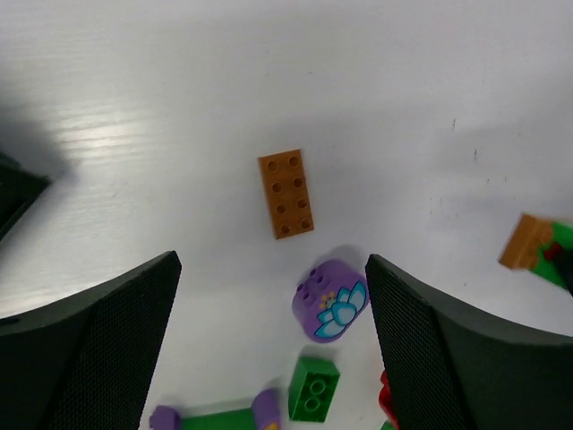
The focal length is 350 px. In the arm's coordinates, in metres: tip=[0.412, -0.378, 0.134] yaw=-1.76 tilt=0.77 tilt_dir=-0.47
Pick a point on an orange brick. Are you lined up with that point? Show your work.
Orange brick: at (286, 193)
Spot straight below the gripper: (236, 217)
Offset right in the image ~ 0.036 m
Offset up in the image ~ 0.018 m
Image right, in the arm's axes = (cos(yaw), sin(yaw)) = (cos(-1.76), sin(-1.76)) = (-0.188, -0.982)
Image up, in the arm's axes = (-sin(yaw), cos(yaw)) = (0.982, -0.188)
Move = offset right * image right + offset up * image up = 0.036 * (-0.188, -0.982) + 0.018 * (0.982, -0.188) = (0.011, -0.039) m
New position = tip + move = (0.412, -0.378) + (0.011, -0.039) = (0.423, -0.417) m
Length of the move = sqrt(0.011**2 + (-0.039)**2) = 0.041 m
Lined up (within 0.02 m)? 0.041 >= 0.02, so no
